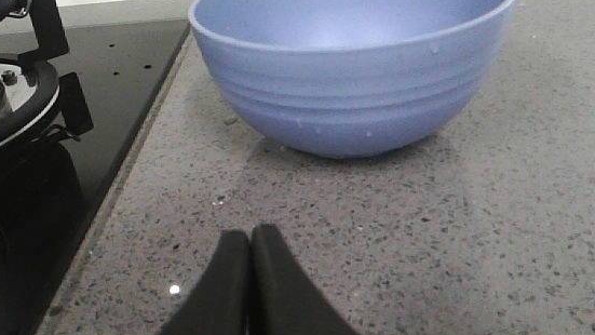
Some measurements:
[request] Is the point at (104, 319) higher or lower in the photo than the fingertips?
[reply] In the photo, the point at (104, 319) appears lower than the fingertips.
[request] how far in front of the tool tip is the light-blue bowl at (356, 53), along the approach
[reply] About 0.086 meters along the axis.
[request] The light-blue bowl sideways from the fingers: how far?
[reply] About 0.037 meters right, I think.
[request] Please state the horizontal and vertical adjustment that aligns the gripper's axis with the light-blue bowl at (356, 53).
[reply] Shift 0.037 meters right and 0.028 meters up.
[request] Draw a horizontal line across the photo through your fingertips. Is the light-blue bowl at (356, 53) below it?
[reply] No.
